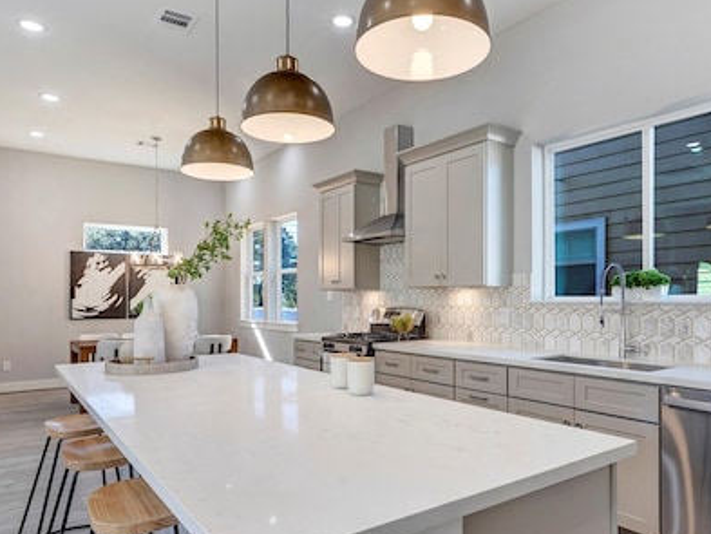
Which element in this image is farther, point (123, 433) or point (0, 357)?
point (0, 357)

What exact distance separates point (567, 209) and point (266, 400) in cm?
280

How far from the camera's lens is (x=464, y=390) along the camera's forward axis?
3.40 meters

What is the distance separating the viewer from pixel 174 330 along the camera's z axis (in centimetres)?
272

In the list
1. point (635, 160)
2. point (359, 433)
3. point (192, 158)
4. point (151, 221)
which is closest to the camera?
point (359, 433)

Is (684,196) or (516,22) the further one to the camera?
(516,22)

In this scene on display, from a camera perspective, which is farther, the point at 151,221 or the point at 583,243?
the point at 151,221

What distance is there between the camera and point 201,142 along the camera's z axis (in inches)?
110

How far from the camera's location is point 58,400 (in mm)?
6758

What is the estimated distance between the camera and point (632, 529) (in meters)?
2.58

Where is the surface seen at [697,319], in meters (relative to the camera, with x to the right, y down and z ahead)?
(1.92, 0.30, 2.87)

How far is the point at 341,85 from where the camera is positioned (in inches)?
203

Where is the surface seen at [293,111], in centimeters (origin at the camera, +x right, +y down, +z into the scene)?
(-24, -60, 207)

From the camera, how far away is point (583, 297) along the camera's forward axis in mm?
3551

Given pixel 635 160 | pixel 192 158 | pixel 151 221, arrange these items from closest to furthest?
pixel 192 158 → pixel 635 160 → pixel 151 221

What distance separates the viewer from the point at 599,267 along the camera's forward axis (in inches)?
140

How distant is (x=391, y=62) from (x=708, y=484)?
2.27 metres

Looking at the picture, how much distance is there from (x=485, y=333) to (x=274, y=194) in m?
4.10

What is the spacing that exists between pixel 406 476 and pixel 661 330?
2.60 meters

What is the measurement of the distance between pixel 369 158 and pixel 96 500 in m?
4.36

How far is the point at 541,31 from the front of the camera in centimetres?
380

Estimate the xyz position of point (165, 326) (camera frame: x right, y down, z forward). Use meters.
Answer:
(-0.97, 0.31, 2.71)

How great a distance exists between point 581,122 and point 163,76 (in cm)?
369
